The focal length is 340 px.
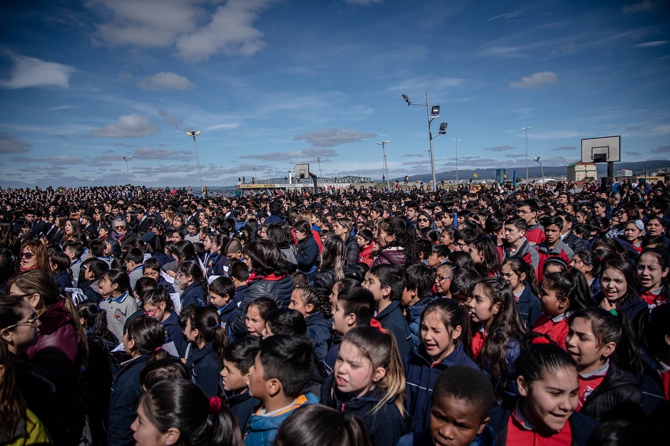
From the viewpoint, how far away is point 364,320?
3.31 metres

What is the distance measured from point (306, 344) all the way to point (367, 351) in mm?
455

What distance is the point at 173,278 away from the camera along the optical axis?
6.30 metres

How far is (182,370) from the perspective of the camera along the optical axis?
2.81m

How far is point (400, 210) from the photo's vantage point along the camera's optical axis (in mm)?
12359

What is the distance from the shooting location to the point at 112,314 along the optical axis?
456cm

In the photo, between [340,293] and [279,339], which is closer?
[279,339]

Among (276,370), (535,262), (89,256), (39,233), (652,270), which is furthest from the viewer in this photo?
(39,233)

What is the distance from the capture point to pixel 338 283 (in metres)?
3.89

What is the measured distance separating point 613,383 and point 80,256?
8.28 meters

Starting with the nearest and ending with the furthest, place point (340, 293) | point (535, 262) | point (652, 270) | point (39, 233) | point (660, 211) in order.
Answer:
point (340, 293) → point (652, 270) → point (535, 262) → point (660, 211) → point (39, 233)

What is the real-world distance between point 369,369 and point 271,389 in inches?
26.7

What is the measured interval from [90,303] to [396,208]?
10235 millimetres

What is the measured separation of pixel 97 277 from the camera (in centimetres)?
551

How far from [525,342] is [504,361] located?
288 mm

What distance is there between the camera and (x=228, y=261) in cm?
661

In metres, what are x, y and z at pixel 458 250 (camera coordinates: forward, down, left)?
(5.52, 0.44, -1.98)

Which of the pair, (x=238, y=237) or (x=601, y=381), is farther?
(x=238, y=237)

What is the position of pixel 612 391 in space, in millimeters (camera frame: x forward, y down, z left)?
(2295, 1130, -1858)

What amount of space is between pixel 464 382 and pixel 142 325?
3.00 m

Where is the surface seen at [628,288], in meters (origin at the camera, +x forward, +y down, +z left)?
(3.78, 0.72, -3.23)

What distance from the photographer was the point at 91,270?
5.55 m

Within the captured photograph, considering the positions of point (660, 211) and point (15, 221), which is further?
point (15, 221)
